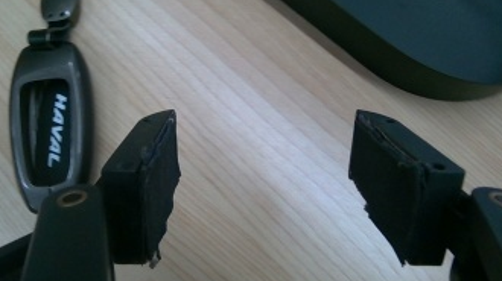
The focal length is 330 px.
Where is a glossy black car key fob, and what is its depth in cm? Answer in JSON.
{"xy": [50, 116], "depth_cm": 16.5}
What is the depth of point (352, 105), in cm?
19.0
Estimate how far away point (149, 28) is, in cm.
19.8
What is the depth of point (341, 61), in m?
0.197
